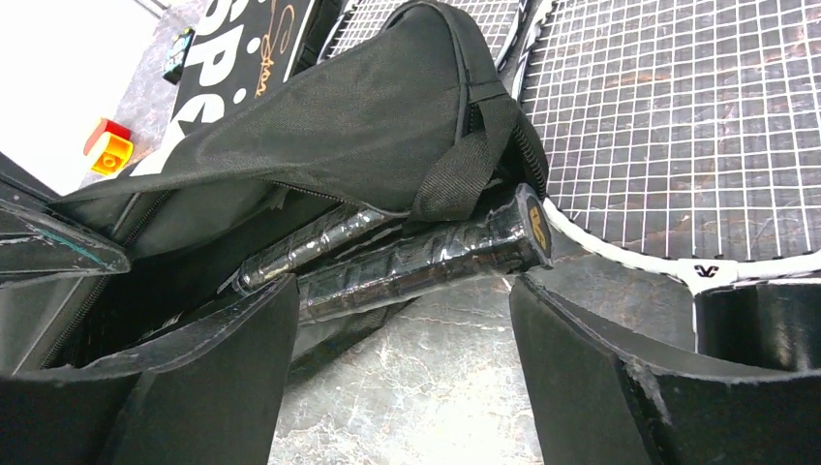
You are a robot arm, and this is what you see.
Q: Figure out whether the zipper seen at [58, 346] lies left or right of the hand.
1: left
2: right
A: 1
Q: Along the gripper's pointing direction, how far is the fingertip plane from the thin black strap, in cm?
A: 2.0cm
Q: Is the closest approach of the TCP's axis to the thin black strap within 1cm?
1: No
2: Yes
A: 1
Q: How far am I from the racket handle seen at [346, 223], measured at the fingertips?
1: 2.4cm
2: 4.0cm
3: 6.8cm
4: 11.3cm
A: 2
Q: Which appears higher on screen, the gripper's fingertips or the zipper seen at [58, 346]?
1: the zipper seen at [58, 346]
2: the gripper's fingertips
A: 2
